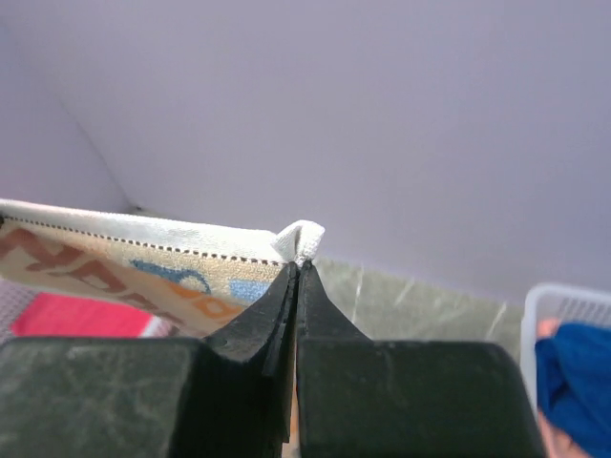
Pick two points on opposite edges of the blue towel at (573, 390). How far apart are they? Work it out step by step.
True span ≈ 13.6 cm
Opposite edges: (573, 323), (573, 439)
Span in pixels = 439 − 323 = 116 px
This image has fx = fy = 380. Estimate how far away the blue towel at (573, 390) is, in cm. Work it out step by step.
Distance = focal length × true span / span in pixels = 380 × 13.6 / 116 = 44.6 cm
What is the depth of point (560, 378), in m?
0.448
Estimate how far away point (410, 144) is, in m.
0.469
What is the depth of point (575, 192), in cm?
43.0
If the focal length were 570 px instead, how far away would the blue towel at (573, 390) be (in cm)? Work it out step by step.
Distance = focal length × true span / span in pixels = 570 × 13.6 / 116 = 66.8 cm
